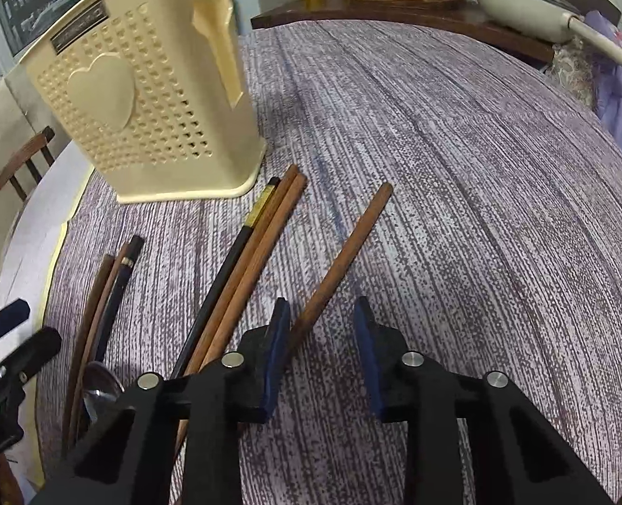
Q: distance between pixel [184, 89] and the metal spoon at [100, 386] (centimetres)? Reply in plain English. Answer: roughly 16.0 cm
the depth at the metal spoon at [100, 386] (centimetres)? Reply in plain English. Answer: Approximately 10.9 cm.
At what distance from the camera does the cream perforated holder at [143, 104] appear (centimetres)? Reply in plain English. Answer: Roughly 12.1 cm from the viewpoint.
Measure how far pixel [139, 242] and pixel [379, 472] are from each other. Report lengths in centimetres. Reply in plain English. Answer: Around 19.1 cm.
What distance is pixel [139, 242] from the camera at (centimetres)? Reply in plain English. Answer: About 17.0 cm from the camera.
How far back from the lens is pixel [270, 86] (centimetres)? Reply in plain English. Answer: It's about 26.7 cm away.
